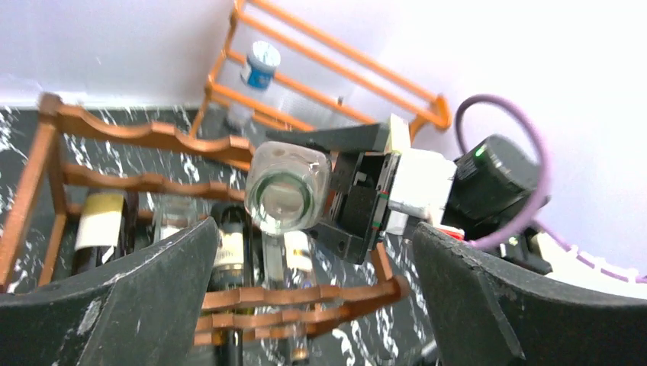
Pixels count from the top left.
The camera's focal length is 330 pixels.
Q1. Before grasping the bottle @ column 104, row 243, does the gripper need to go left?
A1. yes

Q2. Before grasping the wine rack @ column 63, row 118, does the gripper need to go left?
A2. yes

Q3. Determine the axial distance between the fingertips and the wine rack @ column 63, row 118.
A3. approx. 19.7 centimetres

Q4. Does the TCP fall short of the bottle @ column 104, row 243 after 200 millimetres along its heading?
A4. no

